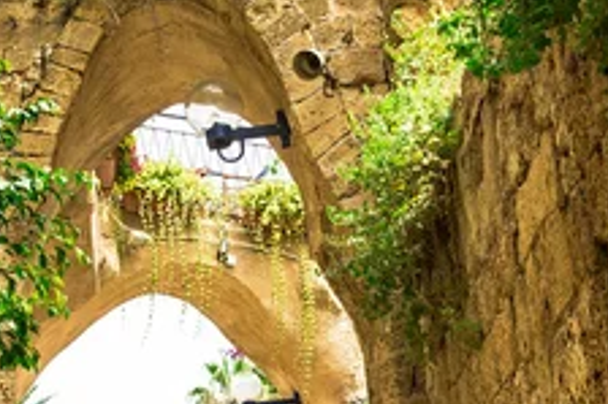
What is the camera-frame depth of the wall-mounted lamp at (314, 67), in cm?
803.9
